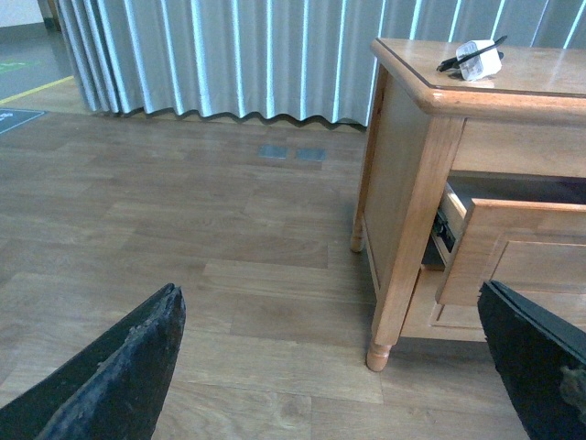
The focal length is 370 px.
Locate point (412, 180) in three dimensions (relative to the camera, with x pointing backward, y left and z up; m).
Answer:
(-0.452, -0.149, 0.057)

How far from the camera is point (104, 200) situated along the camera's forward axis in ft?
3.930

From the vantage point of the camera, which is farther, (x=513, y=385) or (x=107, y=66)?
(x=107, y=66)

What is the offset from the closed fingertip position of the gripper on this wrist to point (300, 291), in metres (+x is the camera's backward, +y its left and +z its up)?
(-0.760, -0.009, -0.135)

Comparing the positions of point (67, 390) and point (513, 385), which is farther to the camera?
point (513, 385)

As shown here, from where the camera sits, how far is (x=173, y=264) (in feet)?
3.056

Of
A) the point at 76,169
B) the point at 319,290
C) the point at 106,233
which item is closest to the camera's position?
the point at 319,290

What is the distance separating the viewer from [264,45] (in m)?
1.704

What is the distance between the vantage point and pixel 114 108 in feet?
6.197

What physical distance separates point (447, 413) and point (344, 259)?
437 mm

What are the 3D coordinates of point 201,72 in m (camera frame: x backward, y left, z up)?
(-1.747, 0.436, 0.735)

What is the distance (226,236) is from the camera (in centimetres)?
104.0

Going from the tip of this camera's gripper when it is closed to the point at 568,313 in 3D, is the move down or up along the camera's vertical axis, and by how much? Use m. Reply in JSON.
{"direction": "down", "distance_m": 0.084}

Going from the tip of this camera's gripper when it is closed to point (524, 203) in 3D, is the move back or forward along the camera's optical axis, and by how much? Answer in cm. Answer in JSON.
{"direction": "forward", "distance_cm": 25.3}

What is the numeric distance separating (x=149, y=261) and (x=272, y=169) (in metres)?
0.659

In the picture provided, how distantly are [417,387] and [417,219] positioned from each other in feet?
1.169

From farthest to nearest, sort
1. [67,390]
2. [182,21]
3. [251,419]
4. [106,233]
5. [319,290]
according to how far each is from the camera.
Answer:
1. [182,21]
2. [106,233]
3. [319,290]
4. [251,419]
5. [67,390]

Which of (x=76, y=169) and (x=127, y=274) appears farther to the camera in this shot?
(x=76, y=169)

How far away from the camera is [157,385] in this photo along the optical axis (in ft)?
0.274

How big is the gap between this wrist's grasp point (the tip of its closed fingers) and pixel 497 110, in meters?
0.364

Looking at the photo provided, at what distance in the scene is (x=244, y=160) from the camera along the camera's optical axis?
1.505 m

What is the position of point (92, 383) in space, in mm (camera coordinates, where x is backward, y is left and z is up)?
(-63, 35, -27)

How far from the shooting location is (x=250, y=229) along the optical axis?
3.529 ft

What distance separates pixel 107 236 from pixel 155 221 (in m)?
0.137

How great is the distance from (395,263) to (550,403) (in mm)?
450

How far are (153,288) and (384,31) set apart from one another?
1468 millimetres

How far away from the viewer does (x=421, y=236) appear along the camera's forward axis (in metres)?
0.485
